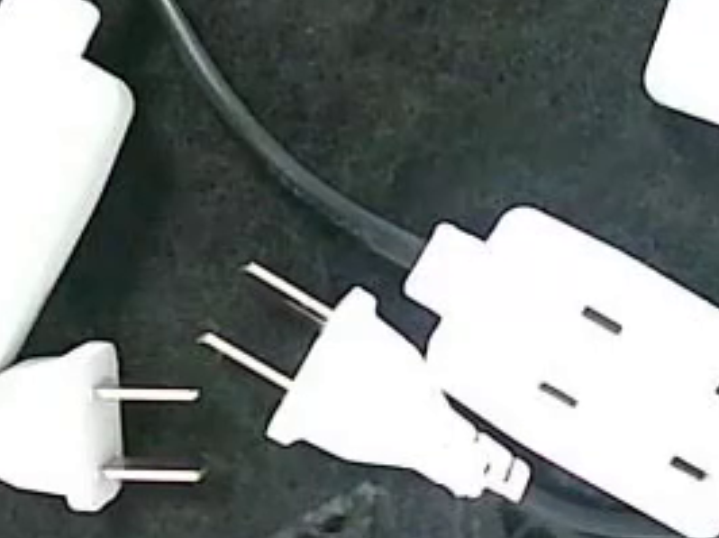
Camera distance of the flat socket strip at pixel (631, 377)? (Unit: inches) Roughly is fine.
7 in
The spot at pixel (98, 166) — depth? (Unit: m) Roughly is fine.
0.17 m
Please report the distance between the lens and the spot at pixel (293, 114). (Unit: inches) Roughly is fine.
7 in
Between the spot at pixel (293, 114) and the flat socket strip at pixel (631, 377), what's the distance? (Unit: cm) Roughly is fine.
6 cm
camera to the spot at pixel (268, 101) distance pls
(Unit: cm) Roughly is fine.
19 cm
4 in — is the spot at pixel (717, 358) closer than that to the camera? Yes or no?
no
